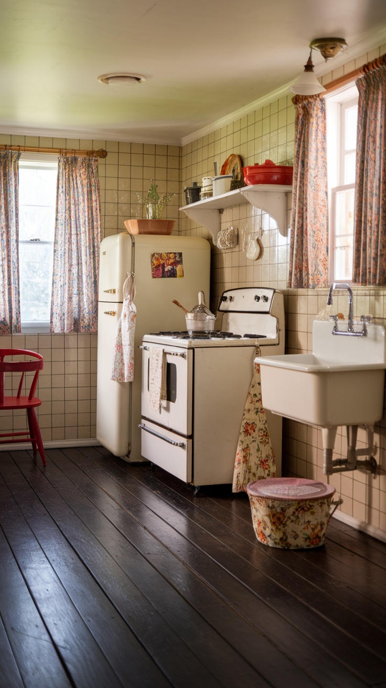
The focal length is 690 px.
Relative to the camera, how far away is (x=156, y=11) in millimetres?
2934

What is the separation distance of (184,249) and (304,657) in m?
3.15

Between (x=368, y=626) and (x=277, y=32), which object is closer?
(x=368, y=626)

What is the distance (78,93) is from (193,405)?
205 cm

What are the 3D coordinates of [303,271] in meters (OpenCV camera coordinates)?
(0.57, -0.38, 3.57)

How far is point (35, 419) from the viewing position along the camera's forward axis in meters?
4.72

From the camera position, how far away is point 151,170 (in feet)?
18.1

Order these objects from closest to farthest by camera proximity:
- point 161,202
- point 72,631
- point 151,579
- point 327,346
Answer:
point 72,631, point 151,579, point 327,346, point 161,202

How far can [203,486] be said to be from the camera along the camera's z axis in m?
4.09

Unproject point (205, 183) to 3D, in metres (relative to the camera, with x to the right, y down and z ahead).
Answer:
(0.08, -1.09, 4.67)

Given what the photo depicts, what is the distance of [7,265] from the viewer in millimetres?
5051

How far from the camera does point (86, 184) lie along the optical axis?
5.28 meters

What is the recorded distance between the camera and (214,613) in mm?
2404

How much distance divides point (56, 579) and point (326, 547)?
1.20 metres

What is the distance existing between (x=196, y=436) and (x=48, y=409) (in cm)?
187

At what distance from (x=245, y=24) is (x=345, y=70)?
2.14ft

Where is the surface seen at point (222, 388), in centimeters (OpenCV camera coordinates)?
(17, 25, 387)

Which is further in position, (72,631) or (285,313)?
(285,313)

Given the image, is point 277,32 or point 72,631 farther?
point 277,32

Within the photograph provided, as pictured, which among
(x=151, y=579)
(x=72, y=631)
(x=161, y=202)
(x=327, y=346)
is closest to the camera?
(x=72, y=631)

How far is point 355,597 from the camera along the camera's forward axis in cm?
255

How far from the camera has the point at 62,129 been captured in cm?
522

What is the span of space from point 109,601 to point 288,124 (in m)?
2.78
